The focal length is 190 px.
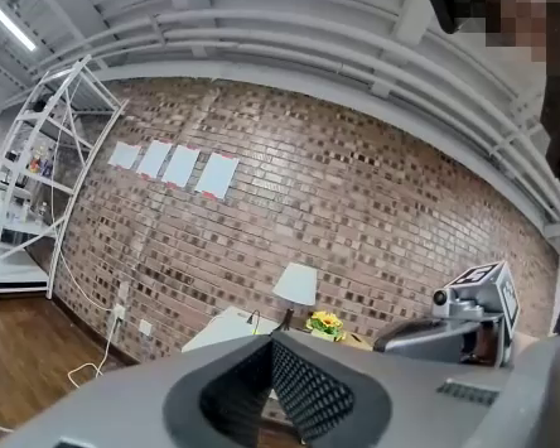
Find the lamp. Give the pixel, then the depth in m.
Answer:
[293, 285], 0.822 m

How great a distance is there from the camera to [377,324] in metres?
1.011

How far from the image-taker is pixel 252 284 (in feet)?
3.446

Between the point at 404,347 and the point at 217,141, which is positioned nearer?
the point at 404,347

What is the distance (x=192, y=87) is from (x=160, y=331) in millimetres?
1917

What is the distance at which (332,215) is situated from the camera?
3.778 ft

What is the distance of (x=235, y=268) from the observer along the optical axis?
1.068m

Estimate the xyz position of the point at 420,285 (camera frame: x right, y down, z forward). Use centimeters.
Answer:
(92.9, 38.7, 106.6)

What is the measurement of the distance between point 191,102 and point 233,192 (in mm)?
921

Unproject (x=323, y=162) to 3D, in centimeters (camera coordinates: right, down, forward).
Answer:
(28.7, -40.8, 122.7)

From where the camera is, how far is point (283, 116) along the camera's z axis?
1301mm

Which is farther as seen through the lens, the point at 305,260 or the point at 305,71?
the point at 305,71

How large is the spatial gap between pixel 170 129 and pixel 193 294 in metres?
1.241

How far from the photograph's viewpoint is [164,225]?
1.110m

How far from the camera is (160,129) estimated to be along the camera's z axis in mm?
1275

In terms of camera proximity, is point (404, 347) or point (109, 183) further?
point (109, 183)

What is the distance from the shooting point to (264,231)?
112.0cm

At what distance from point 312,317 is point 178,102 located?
1.861 m
